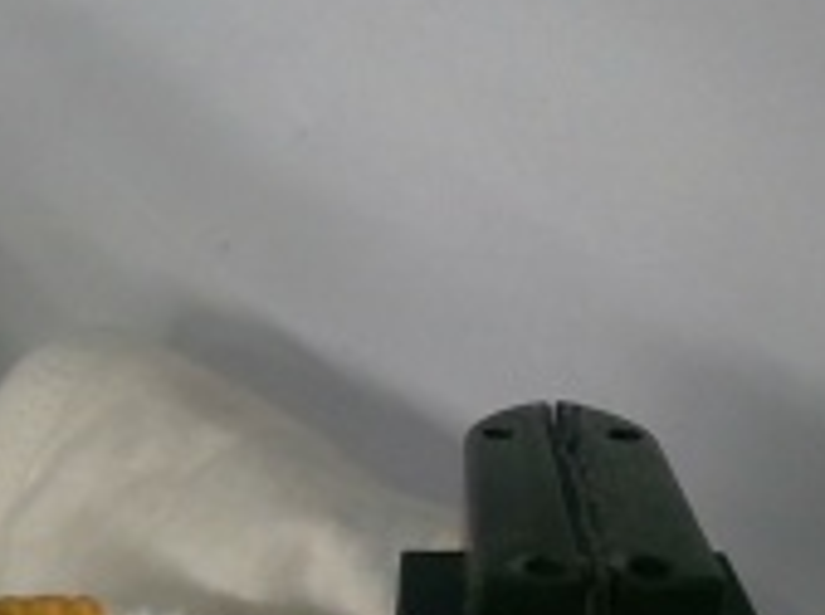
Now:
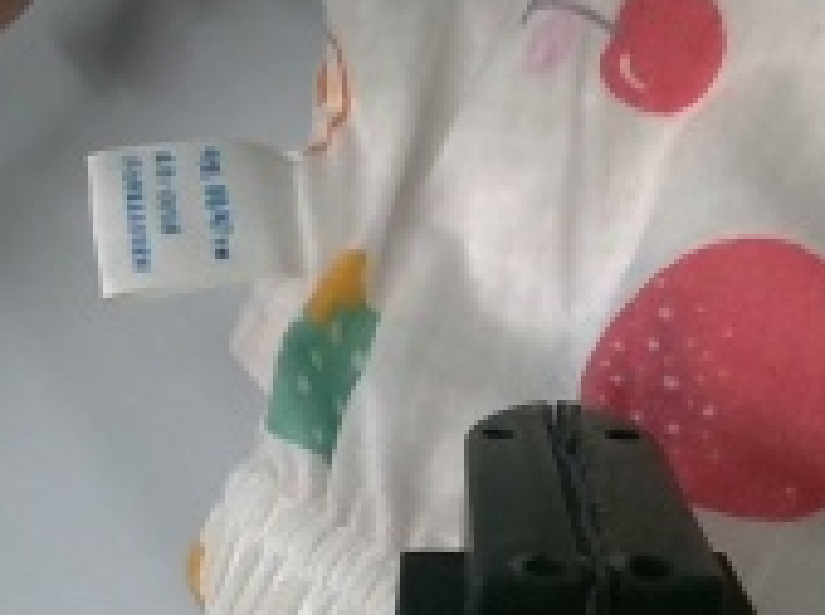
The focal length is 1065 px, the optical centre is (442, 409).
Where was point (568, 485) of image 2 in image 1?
on the gripper
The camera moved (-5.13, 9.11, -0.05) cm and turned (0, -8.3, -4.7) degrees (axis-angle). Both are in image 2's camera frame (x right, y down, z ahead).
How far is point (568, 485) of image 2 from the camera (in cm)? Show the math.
Same point in image 1: it moves with the camera, so can't triangulate
Estimated depth ≈ 8.8 cm
